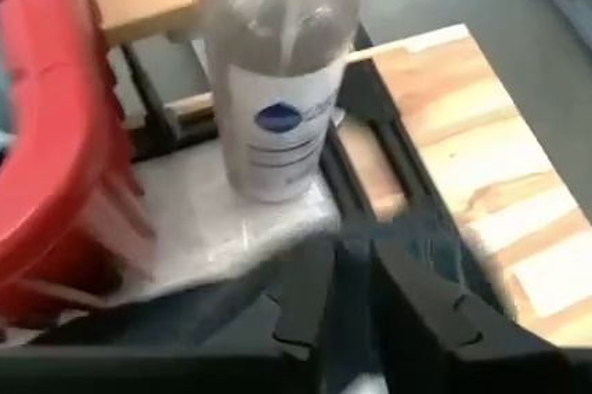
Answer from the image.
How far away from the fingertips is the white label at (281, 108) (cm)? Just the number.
12.5
